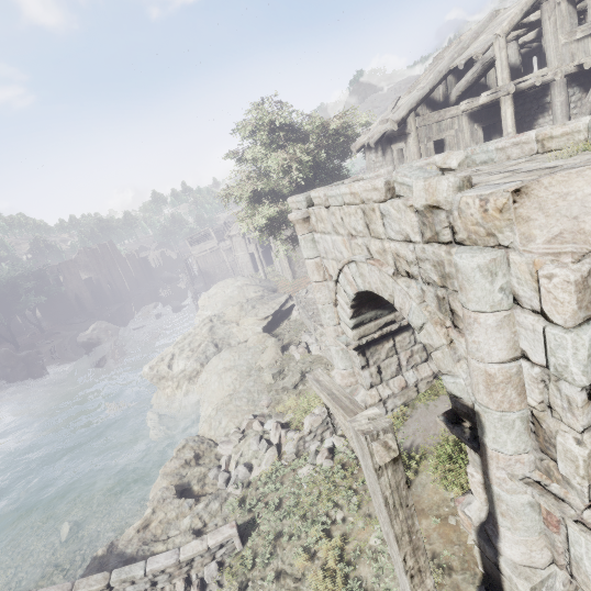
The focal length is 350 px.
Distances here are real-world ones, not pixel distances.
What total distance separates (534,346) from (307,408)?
9167mm

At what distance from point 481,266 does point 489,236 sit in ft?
1.12

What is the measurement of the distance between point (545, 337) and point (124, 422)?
24193 millimetres

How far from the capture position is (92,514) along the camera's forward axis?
1415 centimetres

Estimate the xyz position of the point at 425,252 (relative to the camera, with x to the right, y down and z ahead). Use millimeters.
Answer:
(1768, -585, 4674)

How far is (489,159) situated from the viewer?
5.79 meters

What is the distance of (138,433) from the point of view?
67.1 feet

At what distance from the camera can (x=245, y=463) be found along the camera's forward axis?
11.3m

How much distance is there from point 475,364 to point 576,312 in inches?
53.5

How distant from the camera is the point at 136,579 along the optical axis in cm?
805

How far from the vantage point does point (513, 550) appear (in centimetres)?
466

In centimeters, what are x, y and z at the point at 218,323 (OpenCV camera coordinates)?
(-514, 189, 2389)

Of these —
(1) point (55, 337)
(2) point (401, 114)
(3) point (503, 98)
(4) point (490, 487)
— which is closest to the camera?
(4) point (490, 487)

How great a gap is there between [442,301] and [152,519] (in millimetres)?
10429

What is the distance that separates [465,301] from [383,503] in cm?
223

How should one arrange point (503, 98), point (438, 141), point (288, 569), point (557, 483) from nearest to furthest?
point (557, 483), point (288, 569), point (503, 98), point (438, 141)

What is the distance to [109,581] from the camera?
25.9ft

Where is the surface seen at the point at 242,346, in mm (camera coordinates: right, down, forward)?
(-2944, 2873, 19906)

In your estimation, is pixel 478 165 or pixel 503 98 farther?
pixel 503 98

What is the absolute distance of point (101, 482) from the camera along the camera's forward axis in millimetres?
16268

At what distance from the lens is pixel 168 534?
995 cm

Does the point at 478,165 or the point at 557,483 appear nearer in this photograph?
the point at 557,483

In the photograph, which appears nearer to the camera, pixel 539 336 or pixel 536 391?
pixel 539 336
